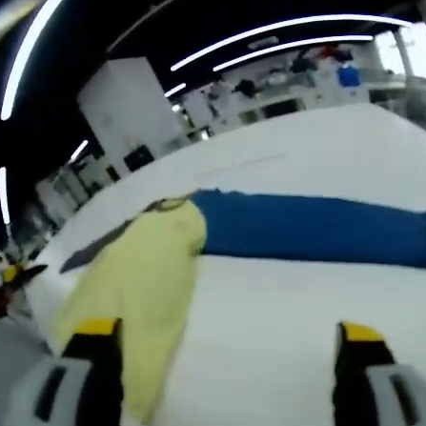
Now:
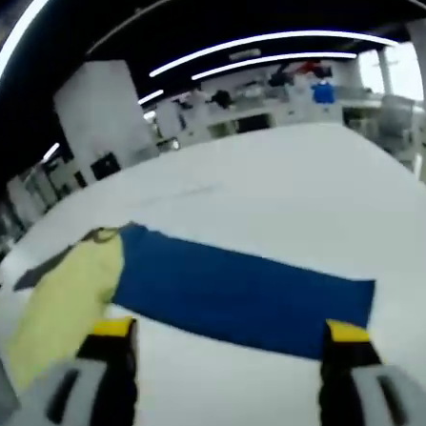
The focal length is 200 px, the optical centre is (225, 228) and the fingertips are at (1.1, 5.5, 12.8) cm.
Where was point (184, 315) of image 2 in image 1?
[286, 249]
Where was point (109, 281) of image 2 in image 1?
[195, 234]
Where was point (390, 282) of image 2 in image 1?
out of view
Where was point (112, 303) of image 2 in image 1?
[202, 254]
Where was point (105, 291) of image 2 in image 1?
[193, 242]
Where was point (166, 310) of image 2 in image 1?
[269, 247]
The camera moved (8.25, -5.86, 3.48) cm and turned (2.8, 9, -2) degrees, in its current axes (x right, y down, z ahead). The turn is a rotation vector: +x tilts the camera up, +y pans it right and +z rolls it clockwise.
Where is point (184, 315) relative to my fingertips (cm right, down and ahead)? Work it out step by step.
In image 1: (286, 249)
Lens distortion: too large to triangulate
Depth ≈ 19.9 cm
Right of the camera ≈ -4.5 cm
Down from the camera ≈ 9.5 cm
From the fingertips = (right, down, depth) - fingertips = (-4.5, 9.5, 19.9) - (1.1, 5.5, 12.8) = (-5.6, 4.0, 7.1) cm
Is that point where the fingertips would close? no
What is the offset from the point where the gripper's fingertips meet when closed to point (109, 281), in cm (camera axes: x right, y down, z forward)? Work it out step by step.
In image 1: (195, 234)
Lens distortion: too large to triangulate
Depth ≈ 26.9 cm
Right of the camera ≈ -18.4 cm
Down from the camera ≈ 8.4 cm
From the fingertips = (right, down, depth) - fingertips = (-18.4, 8.4, 26.9) - (1.1, 5.5, 12.8) = (-19.5, 2.9, 14.1) cm
Is that point where the fingertips would close? no
